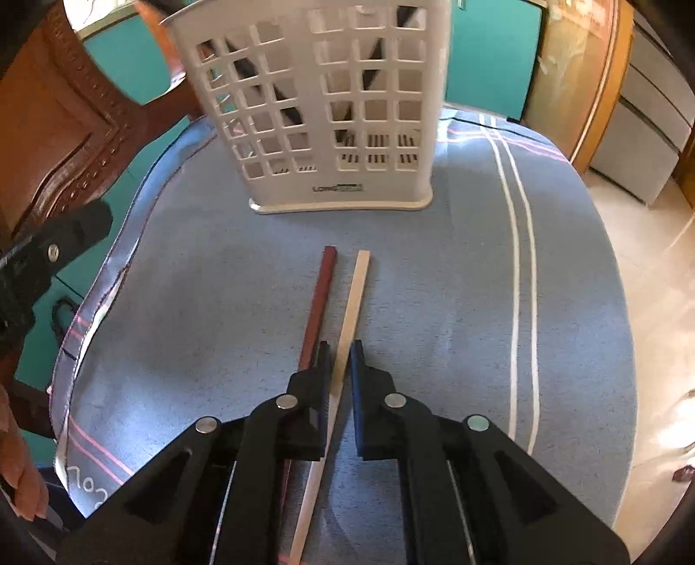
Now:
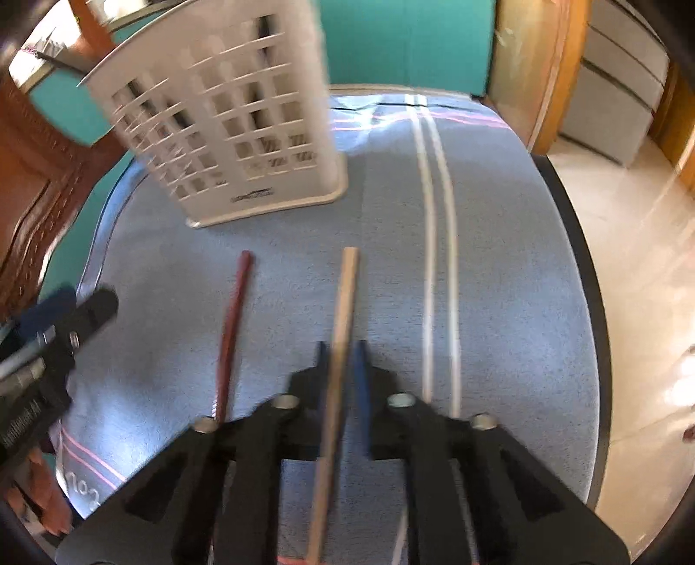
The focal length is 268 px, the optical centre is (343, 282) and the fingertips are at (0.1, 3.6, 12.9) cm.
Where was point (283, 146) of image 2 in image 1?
[391, 144]
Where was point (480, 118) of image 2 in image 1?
[544, 149]
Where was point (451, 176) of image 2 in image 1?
[528, 201]
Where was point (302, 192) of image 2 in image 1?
[391, 194]
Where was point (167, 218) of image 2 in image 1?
[223, 200]
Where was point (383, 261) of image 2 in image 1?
[473, 277]
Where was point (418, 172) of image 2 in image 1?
[503, 194]
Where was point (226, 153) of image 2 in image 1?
[325, 137]
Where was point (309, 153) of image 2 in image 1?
[413, 156]
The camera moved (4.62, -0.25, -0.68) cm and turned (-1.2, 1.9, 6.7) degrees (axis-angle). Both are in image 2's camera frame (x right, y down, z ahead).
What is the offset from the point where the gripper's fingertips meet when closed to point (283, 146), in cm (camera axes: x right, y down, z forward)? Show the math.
Match in image 1: (391, 144)
Lens distortion: too large to triangulate
Depth by eye ≈ 13.7 cm
Right of the camera ≈ -3.4 cm
Down from the camera ≈ -7.8 cm
Offset = (right, down, depth) − fingertips = (-3.4, -7.8, 13.7) − (0.1, 3.6, 12.9) = (-3.5, -11.4, 0.8) cm
Between the fingers? no
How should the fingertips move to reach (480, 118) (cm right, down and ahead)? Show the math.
Match in image 1: (544, 149)
Lens distortion: too large to triangulate
Depth by eye ≈ 19.8 cm
Right of the camera ≈ 13.2 cm
Down from the camera ≈ -15.8 cm
Offset = (right, down, depth) − fingertips = (13.2, -15.8, 19.8) − (0.1, 3.6, 12.9) = (13.1, -19.4, 6.9) cm
Between the fingers? no
